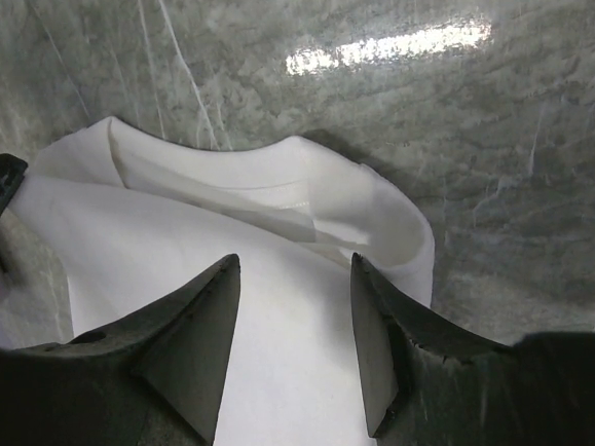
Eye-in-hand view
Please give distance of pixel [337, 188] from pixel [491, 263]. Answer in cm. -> roughly 6 centimetres
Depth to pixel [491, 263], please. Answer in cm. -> roughly 14 centimetres
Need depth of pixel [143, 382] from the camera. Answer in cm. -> roughly 7 centimetres
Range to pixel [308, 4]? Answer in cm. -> roughly 13 centimetres
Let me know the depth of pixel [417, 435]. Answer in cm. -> roughly 7 centimetres
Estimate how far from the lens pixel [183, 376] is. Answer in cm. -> roughly 9 centimetres
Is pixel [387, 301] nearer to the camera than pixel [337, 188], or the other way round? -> pixel [387, 301]
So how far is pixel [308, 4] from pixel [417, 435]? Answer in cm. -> roughly 13 centimetres
